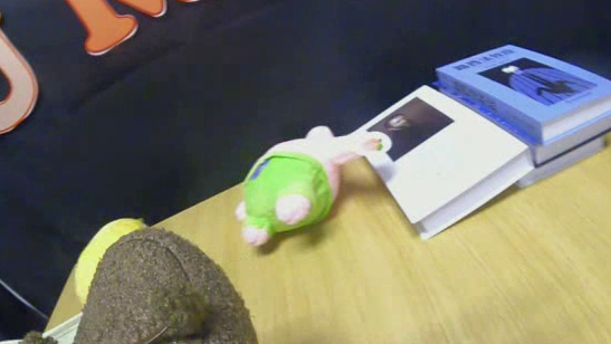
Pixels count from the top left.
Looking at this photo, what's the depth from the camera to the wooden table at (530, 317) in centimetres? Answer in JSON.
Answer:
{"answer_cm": 25.3}
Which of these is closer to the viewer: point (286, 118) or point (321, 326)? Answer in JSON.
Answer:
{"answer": "point (321, 326)"}
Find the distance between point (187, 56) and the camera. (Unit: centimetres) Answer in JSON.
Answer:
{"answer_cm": 65.7}
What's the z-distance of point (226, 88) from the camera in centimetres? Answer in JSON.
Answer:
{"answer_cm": 70.1}
